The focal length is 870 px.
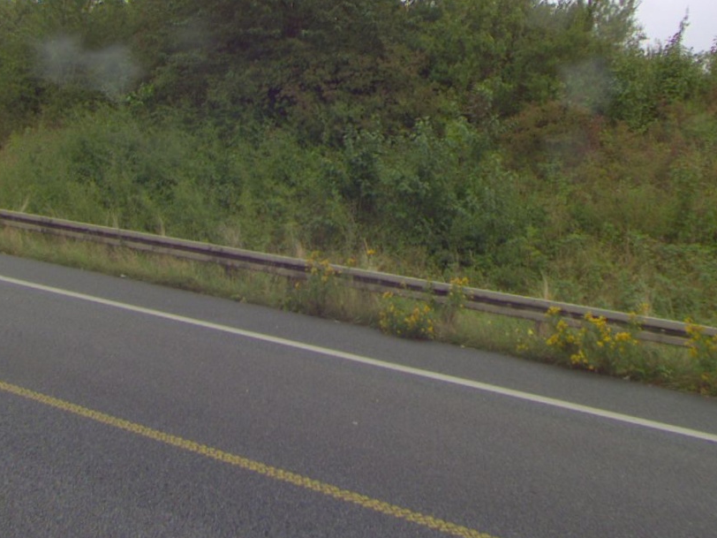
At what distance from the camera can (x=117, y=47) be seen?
2726 centimetres

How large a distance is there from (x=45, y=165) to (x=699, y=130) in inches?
612

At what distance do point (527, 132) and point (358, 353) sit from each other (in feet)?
35.7

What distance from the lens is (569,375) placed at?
11032mm

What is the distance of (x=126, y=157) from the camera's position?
19181 mm

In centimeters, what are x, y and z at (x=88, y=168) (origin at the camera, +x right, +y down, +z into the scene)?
(-674, -241, 2105)

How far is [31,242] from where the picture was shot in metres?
16.4

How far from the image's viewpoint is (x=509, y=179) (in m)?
19.8

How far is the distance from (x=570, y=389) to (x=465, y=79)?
42.1 ft

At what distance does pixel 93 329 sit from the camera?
8892mm

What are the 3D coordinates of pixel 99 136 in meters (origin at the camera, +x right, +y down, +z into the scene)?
(-6.96, -3.41, 22.55)

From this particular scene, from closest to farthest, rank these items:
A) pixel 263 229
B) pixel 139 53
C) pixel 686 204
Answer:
1. pixel 686 204
2. pixel 263 229
3. pixel 139 53

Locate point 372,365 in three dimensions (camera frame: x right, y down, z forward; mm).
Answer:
(116, 980, 9453)

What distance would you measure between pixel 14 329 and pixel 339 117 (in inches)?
547

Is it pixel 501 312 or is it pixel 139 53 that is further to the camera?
pixel 139 53

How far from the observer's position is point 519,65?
20759 mm

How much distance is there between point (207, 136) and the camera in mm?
21772

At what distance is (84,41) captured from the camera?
26.2 m

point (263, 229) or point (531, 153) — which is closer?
point (263, 229)

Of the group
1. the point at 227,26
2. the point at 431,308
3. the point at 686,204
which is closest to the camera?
the point at 431,308

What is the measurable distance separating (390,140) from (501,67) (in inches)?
122

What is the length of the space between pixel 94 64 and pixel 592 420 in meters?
22.6

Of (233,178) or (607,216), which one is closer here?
(607,216)
